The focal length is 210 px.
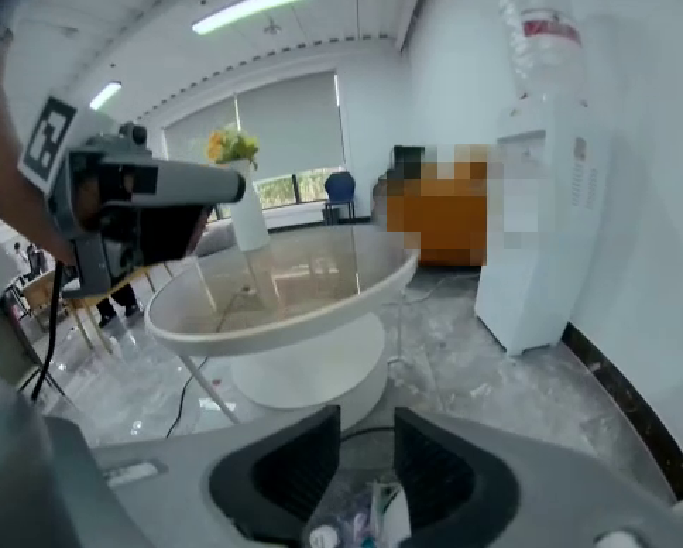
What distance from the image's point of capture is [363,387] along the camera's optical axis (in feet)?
1.488

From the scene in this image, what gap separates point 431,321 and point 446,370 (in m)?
0.303

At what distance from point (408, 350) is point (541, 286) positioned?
20.91 inches

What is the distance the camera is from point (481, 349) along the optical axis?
68.6 cm

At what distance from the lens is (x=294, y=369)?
0.489m

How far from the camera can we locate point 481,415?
0.452 m

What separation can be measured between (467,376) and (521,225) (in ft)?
1.763

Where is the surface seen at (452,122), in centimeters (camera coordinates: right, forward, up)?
(142.8, 237.4, 212.3)

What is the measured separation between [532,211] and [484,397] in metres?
0.600

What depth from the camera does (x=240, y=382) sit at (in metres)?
0.469

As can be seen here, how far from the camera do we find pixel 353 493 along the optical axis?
13.70 inches

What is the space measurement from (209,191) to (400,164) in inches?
118.57

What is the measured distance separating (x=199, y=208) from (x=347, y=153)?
12.248ft

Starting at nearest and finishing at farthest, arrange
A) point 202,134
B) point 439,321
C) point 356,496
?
point 356,496, point 439,321, point 202,134

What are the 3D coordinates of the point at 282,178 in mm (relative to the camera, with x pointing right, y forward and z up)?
(-1085, 3763, 1745)

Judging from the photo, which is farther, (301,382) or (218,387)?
(218,387)

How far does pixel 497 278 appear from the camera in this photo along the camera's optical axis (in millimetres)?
686

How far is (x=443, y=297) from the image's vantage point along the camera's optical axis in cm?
107.8

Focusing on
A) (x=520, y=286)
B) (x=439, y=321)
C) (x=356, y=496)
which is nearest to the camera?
(x=356, y=496)

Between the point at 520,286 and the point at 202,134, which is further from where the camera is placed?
the point at 202,134

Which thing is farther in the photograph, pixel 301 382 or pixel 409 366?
pixel 409 366

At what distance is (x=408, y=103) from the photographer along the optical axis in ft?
9.377

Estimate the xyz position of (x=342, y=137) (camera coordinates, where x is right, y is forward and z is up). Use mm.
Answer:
(-33, 3308, 2285)
